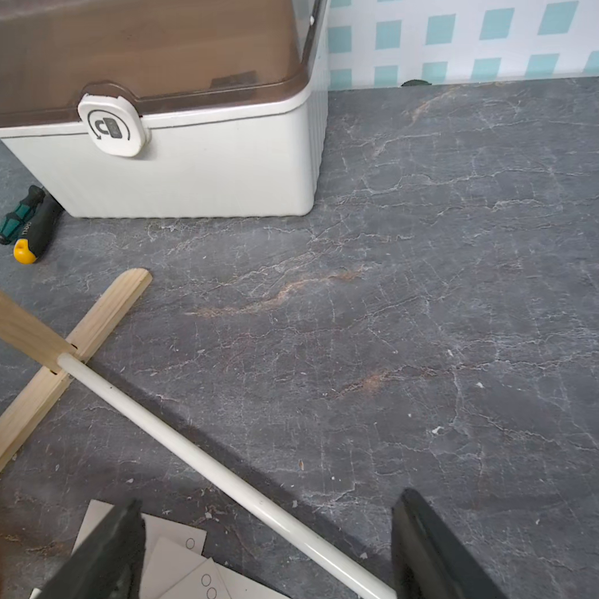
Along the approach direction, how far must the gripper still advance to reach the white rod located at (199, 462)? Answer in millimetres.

142 mm

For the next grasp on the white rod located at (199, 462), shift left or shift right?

left

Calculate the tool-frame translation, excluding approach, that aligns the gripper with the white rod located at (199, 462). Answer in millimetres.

49 mm to the left, then 133 mm down

